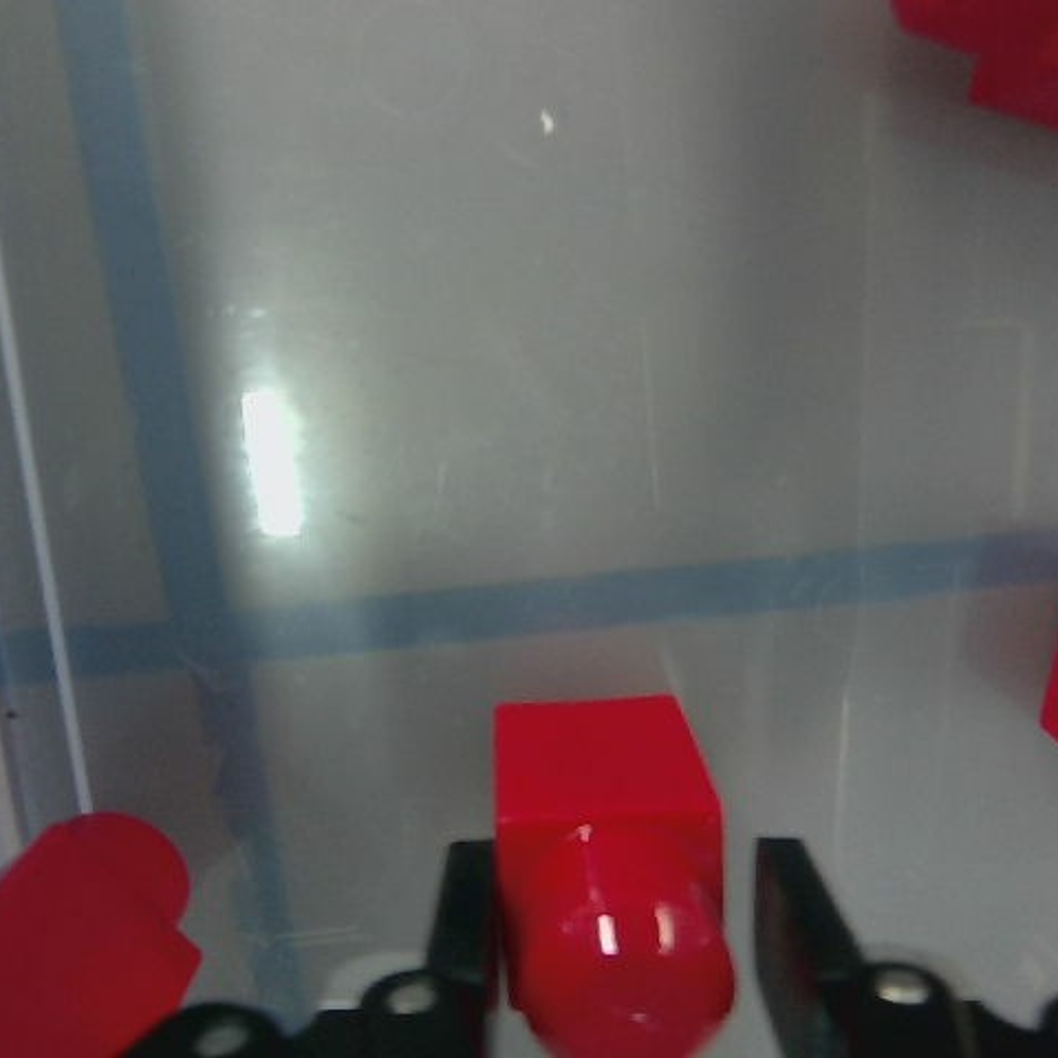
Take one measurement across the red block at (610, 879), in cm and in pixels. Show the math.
Real size ≈ 2.9 cm
Endpoints: (499, 888), (724, 870)
Apparent size = √((724 − 499)² + (888 − 870)²) = 226 px
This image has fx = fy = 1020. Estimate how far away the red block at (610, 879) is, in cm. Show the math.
Distance from the camera = focal length × real size / apparent size = 1020 × 2.9 / 226 = 13.1 cm
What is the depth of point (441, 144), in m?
0.155
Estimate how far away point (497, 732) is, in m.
0.162
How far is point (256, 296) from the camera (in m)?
0.159
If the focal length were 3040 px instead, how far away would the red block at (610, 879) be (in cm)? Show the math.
Distance from the camera = focal length × real size / apparent size = 3040 × 2.9 / 226 = 39.0 cm
